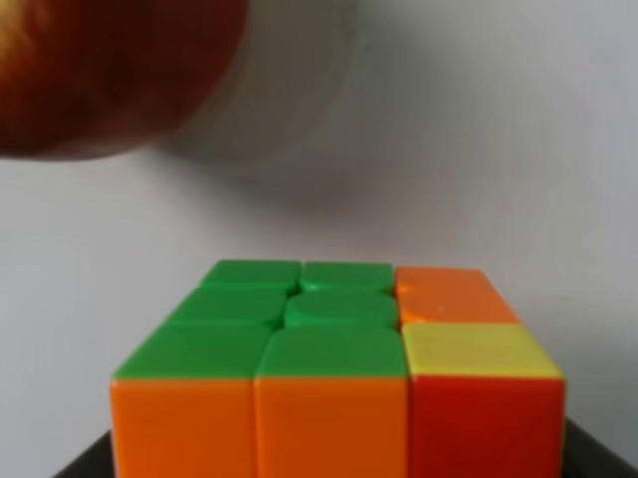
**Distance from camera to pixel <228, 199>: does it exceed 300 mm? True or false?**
false

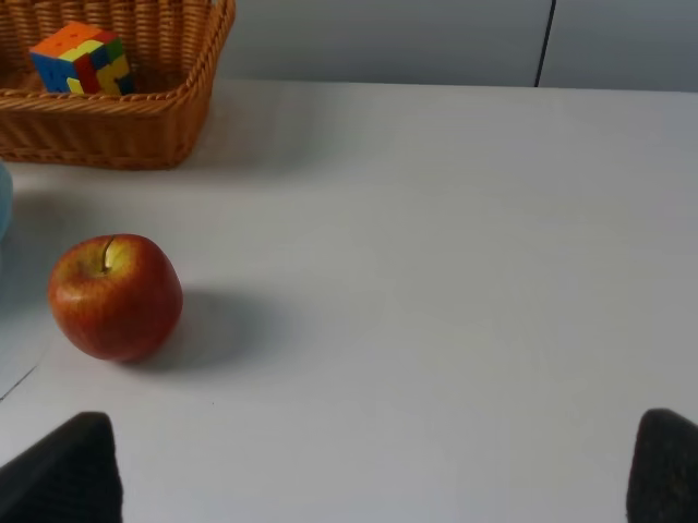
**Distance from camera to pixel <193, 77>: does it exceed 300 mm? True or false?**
true

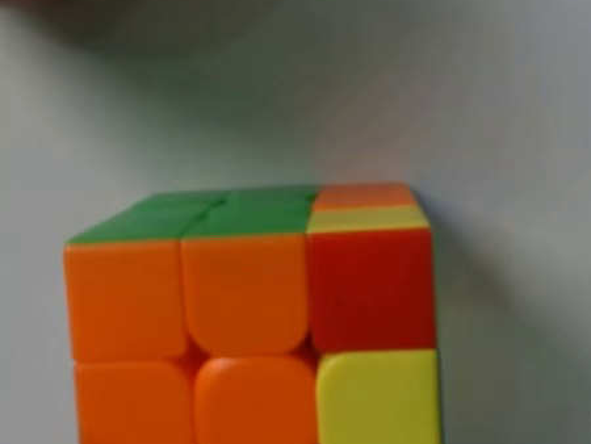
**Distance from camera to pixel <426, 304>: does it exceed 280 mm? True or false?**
false

